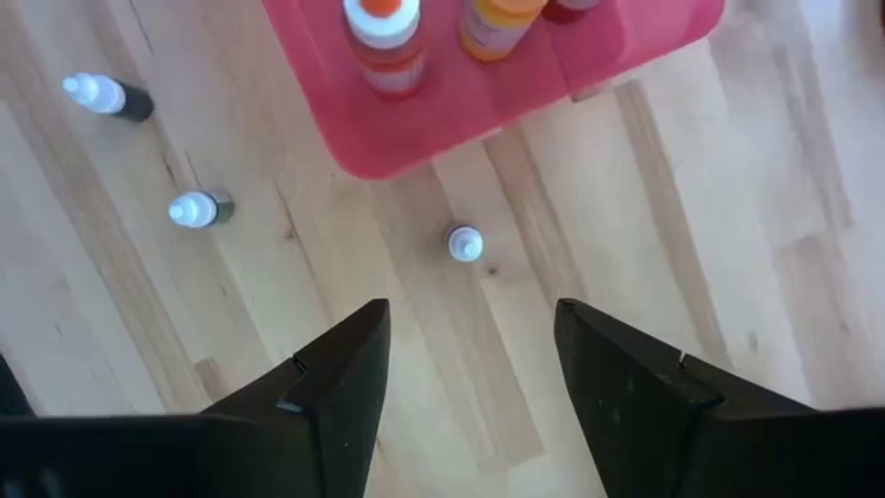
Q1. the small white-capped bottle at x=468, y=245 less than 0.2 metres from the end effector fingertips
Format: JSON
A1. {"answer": true}

